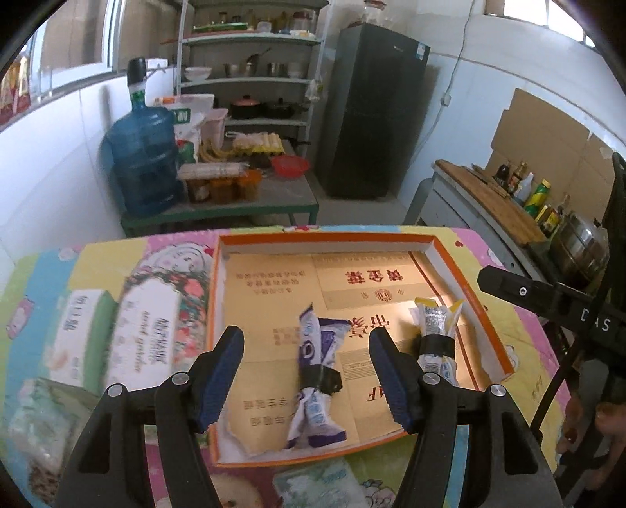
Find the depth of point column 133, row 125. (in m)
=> 0.537 metres.
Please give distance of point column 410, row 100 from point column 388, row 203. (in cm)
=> 97.6 centimetres.
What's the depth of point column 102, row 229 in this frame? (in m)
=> 0.601 metres.
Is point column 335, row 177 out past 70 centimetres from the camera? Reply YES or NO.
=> YES.
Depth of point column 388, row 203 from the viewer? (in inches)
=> 82.3 inches.
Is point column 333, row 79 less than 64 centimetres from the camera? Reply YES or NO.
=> NO.
